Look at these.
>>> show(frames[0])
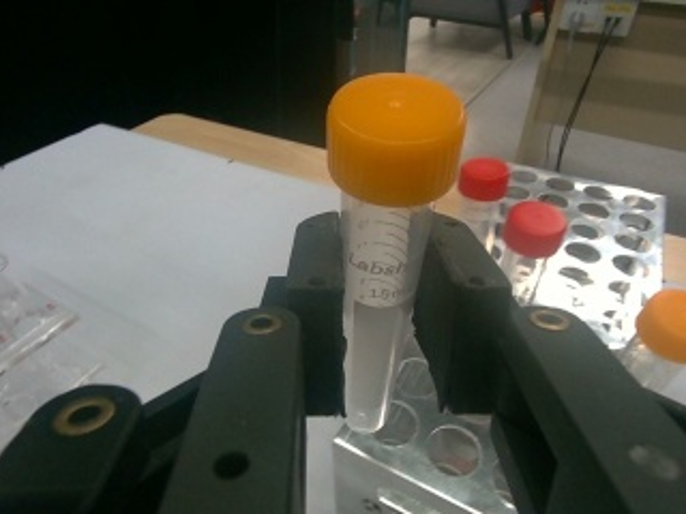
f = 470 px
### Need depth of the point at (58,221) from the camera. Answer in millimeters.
397

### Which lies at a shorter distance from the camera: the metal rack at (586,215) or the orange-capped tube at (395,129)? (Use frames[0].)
orange-capped tube

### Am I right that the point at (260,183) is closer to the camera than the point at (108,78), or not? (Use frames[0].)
Yes.

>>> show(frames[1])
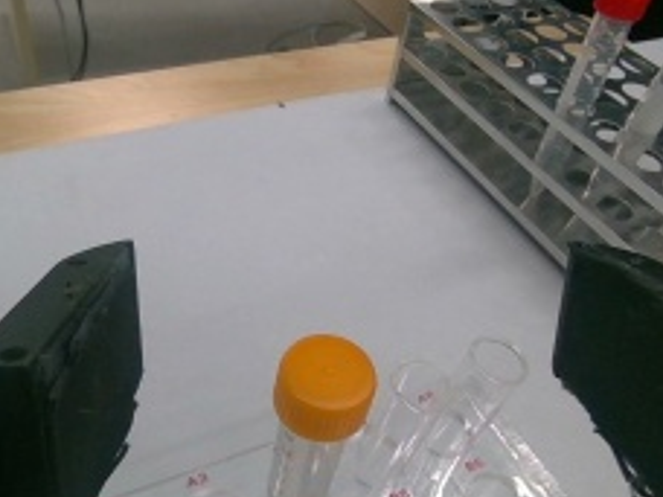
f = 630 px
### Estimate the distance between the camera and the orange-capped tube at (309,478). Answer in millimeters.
141

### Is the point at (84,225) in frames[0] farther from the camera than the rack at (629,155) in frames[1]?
Yes.

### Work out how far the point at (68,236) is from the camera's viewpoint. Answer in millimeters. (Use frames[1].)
307

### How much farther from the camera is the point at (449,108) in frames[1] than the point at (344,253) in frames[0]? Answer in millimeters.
315

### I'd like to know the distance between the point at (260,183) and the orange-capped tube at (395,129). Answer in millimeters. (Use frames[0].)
401

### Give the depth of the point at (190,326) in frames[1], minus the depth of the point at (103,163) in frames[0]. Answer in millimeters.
-198

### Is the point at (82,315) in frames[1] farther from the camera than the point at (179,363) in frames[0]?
No.

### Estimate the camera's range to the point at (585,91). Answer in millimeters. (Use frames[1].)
318

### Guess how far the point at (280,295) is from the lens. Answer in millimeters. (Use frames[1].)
303

